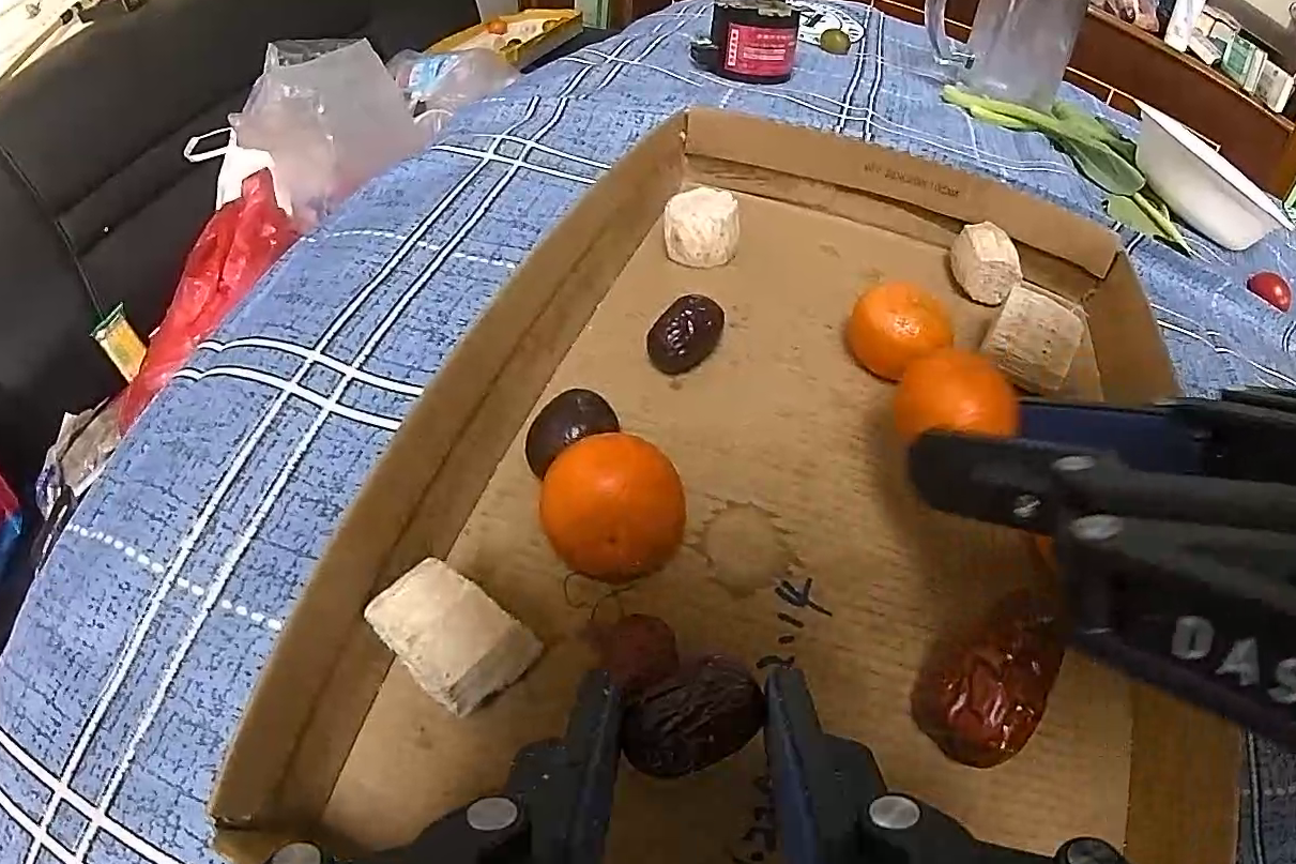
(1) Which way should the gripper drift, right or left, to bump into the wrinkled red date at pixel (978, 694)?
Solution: right
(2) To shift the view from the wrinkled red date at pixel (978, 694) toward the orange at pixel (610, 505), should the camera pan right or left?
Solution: left
